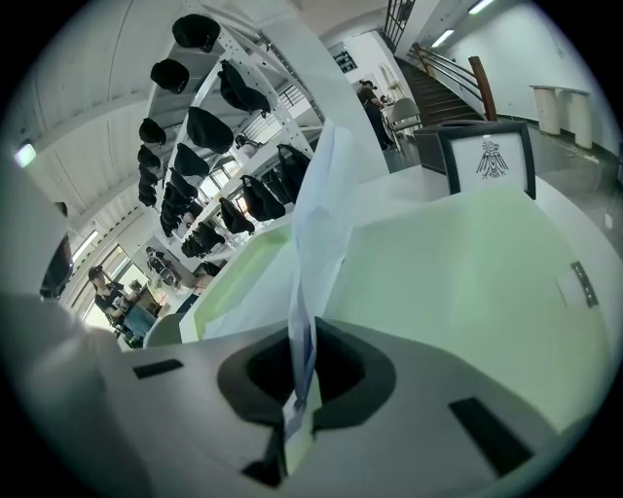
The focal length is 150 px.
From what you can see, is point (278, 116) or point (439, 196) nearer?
point (439, 196)

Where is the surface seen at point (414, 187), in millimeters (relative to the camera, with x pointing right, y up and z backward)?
(213, 123, -256)

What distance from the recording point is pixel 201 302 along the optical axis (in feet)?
0.804

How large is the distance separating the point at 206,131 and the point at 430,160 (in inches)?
29.44

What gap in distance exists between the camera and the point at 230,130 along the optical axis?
0.484 m

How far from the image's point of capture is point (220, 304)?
0.270 metres

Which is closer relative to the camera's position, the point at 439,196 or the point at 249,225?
the point at 439,196

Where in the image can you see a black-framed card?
(487, 161)

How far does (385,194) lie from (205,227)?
47.63 inches

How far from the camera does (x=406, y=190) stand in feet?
0.864

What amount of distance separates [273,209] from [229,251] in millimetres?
835

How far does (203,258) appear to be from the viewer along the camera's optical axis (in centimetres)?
157.3

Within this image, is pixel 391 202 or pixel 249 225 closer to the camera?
pixel 391 202

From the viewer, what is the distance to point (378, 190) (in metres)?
0.327

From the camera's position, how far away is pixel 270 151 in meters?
0.496

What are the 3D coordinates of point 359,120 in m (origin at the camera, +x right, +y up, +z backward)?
(0.265, 0.692, -0.635)

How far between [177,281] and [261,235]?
177.81 inches

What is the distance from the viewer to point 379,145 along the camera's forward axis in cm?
70.1
